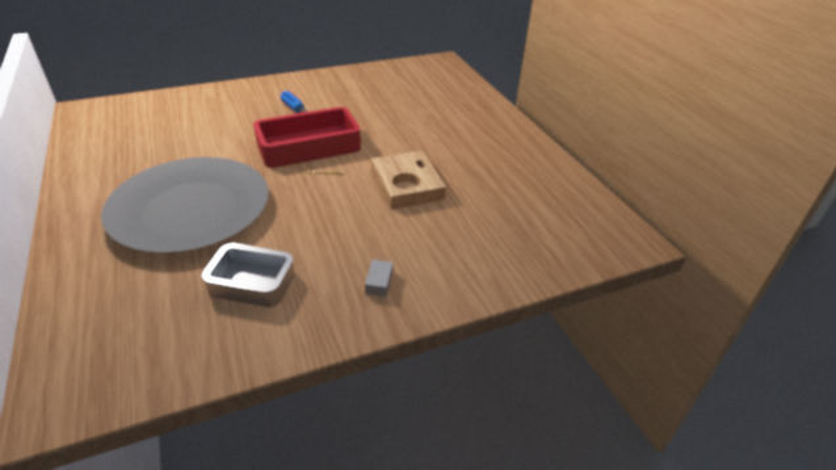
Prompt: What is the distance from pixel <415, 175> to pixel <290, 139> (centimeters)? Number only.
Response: 24.7

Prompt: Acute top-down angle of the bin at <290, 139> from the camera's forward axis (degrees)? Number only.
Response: 65

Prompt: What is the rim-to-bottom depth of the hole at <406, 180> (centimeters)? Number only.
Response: 1.7

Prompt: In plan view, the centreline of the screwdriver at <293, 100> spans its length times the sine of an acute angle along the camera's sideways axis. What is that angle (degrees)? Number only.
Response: 39

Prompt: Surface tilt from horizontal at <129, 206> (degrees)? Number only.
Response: 19

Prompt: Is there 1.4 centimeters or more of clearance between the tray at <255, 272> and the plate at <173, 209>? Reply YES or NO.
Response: YES

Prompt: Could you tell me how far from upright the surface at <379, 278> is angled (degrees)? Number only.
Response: 89

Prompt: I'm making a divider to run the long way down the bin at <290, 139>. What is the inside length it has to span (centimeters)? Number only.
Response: 14.9

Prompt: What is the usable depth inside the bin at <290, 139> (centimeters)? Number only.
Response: 3.3

